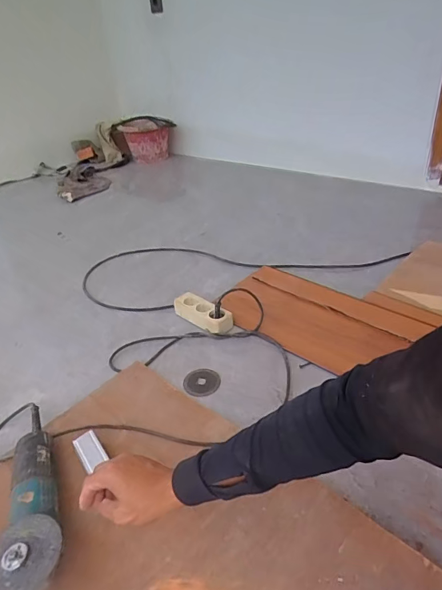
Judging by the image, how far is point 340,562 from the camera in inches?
19.93

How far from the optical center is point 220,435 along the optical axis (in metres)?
0.683

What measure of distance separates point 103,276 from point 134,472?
2.737ft

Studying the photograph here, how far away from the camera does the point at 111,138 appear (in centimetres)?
249.3

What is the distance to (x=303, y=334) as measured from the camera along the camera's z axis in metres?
0.890

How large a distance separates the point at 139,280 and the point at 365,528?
89.7cm

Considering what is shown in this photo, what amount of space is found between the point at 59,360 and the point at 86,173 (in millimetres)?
1541

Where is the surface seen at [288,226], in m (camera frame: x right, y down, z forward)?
(0.232, -0.236, 1.370)

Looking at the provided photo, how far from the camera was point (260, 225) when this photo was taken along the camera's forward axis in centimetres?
137.6

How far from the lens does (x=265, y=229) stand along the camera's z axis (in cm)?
137.8

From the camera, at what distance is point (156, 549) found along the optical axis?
1.775ft

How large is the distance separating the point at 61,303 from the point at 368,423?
0.991 meters

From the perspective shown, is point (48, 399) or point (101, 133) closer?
point (48, 399)

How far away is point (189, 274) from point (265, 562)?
83.5 centimetres

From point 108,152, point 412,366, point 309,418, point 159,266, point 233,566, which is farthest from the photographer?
point 108,152

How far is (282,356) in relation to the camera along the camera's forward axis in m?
0.853

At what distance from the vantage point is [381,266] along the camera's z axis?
1107mm

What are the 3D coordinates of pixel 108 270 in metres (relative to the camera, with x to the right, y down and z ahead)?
(-0.346, -0.077, 1.231)

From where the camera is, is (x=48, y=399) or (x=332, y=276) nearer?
(x=48, y=399)

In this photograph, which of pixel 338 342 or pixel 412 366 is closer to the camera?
pixel 412 366

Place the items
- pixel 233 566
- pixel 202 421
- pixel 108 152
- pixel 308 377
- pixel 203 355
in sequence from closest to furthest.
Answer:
pixel 233 566
pixel 202 421
pixel 308 377
pixel 203 355
pixel 108 152

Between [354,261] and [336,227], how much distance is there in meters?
0.137

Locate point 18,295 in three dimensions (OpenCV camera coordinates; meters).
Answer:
(-0.606, 0.003, 1.194)
